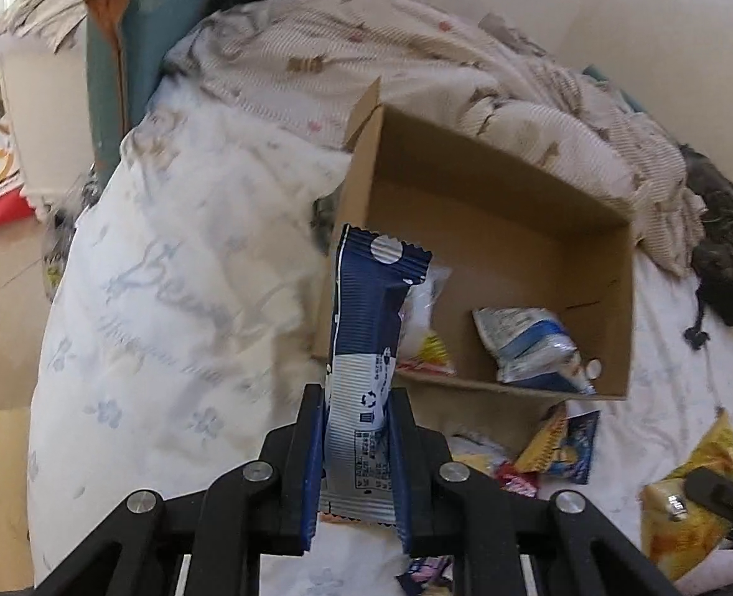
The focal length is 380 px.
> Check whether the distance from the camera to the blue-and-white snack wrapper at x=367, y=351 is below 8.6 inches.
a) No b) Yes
b
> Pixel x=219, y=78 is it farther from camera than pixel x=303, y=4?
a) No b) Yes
a
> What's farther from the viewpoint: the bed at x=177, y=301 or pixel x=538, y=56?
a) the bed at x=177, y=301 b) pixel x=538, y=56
b
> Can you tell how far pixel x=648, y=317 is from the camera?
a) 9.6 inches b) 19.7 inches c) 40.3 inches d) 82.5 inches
b
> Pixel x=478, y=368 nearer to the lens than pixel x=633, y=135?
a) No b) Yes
b
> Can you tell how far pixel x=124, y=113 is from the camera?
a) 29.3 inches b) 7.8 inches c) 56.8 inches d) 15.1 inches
d
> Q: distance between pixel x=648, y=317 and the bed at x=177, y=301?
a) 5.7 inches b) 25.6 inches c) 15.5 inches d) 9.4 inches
b
